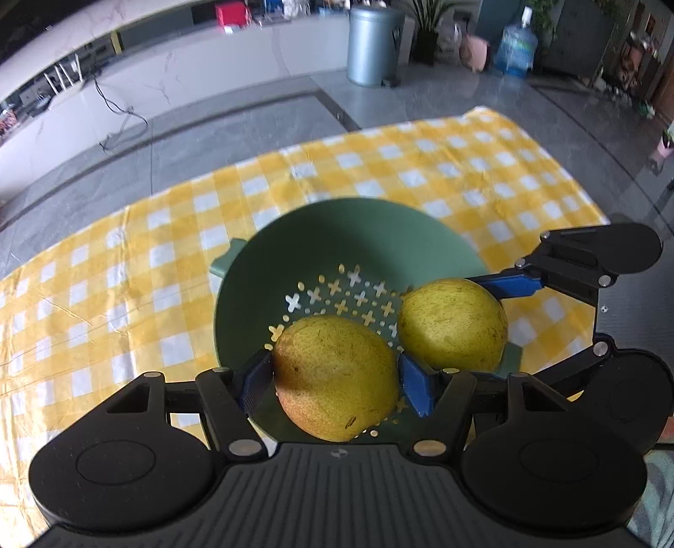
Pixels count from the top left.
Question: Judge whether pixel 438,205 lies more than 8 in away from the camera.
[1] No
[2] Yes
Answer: 2

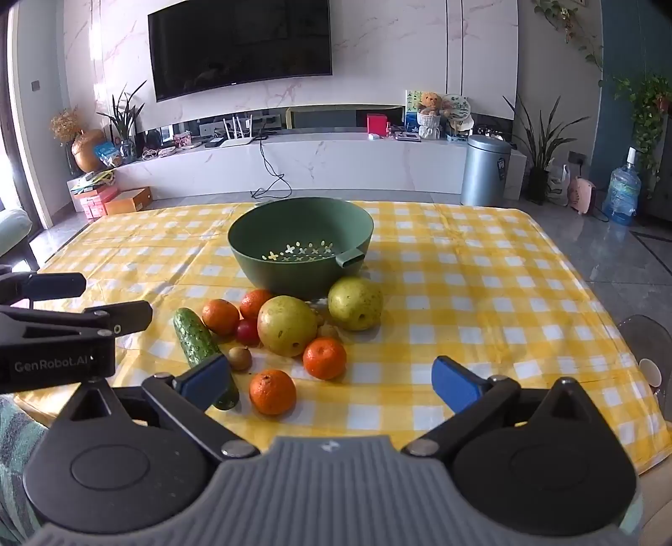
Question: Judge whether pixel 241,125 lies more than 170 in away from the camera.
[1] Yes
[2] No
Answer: 2

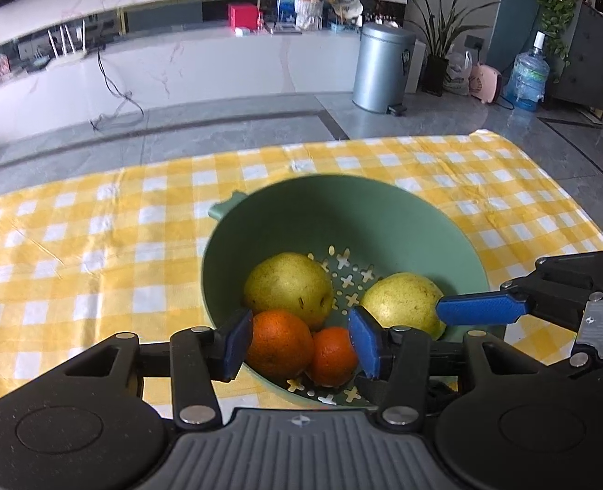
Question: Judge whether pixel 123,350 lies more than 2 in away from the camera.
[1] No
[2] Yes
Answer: 2

